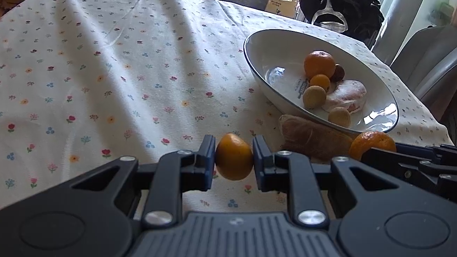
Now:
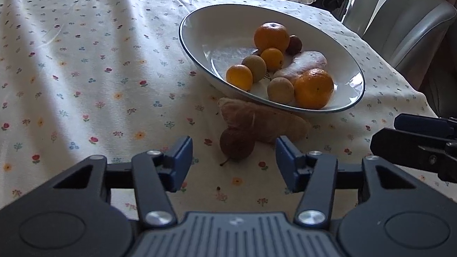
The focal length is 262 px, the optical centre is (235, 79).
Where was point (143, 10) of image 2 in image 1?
[200, 25]
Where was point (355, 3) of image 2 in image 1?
[384, 34]
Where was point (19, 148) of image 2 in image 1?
[87, 141]
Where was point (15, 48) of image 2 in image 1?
[76, 45]
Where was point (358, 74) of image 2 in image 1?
[391, 104]
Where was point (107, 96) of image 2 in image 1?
[174, 102]
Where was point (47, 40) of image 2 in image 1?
[109, 41]
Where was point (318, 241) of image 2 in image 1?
on the gripper
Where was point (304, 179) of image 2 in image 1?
on the gripper
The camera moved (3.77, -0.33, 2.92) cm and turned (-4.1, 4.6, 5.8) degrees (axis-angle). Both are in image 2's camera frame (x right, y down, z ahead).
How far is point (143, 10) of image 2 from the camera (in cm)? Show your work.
Same point in image 1: (200, 25)
Lens distortion: too large to triangulate
Depth ≈ 35.8 cm
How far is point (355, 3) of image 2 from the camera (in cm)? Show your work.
Same point in image 1: (384, 34)
Lens distortion: too large to triangulate
Depth ≈ 124.4 cm
